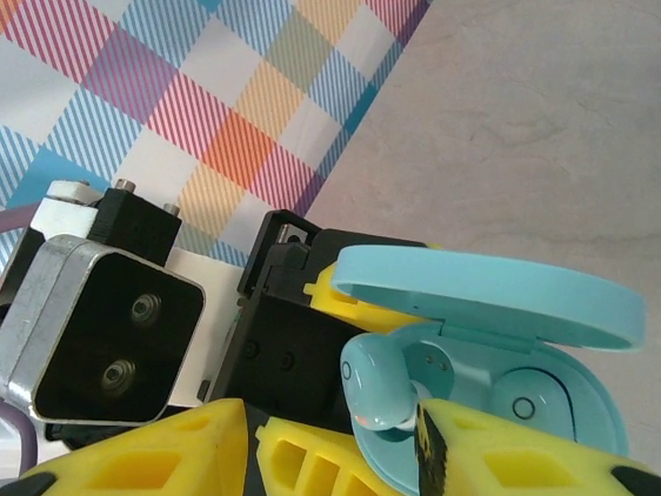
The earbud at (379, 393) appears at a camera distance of 10.4 cm.
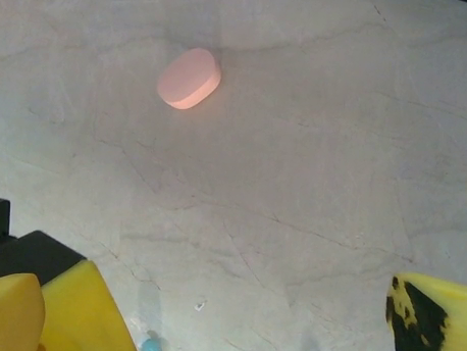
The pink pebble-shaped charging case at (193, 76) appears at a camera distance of 35.1 cm.
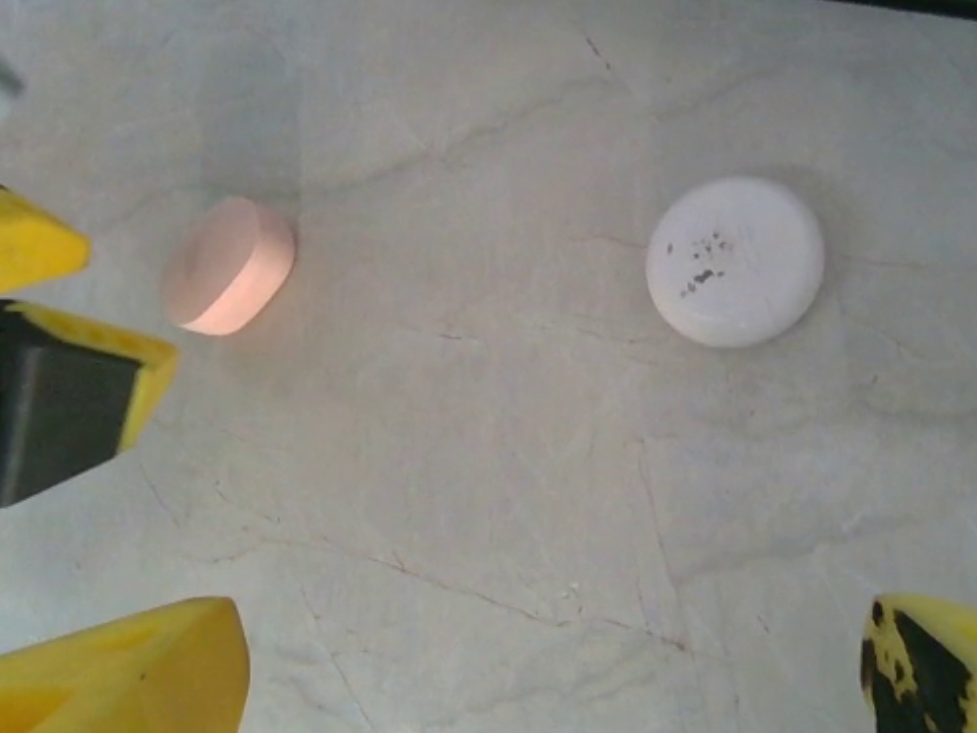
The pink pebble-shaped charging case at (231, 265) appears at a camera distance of 30.0 cm.
